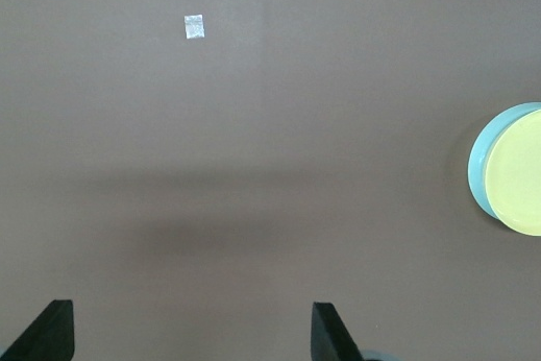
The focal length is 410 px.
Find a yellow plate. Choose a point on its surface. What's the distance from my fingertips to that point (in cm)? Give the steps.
Where the fingertips would meet: pixel (193, 310), depth ≈ 16.4 cm
Yellow plate: pixel (523, 172), depth ≈ 55.7 cm
Forward = object depth - fingertip depth = 55.7 - 16.4 = 39.3 cm
Right of the fingertips ≈ 43.5 cm
Down from the fingertips ≈ -4.2 cm
Total distance = sqrt(forward^2 + right^2 + down^2) = sqrt(39.3^2 + 43.5^2 + (-4.2)^2) = 58.8 cm
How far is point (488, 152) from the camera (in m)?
0.559
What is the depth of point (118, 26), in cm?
53.7
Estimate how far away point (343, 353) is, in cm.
11.5
